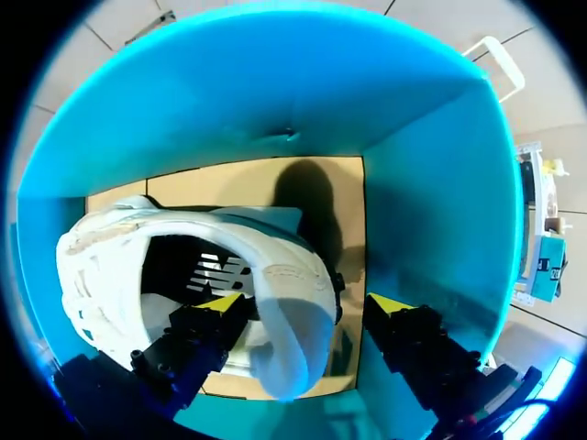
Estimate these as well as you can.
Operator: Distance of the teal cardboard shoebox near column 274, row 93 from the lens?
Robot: It's roughly 6.2 cm from the lens.
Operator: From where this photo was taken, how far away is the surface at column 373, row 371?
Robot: About 14.6 cm.
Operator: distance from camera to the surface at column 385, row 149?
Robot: About 12.1 cm.
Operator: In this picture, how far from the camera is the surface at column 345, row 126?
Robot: I'd say 10.0 cm.
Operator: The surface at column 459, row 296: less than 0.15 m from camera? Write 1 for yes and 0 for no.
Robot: 1
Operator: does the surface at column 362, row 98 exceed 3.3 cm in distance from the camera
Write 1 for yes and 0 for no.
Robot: 1
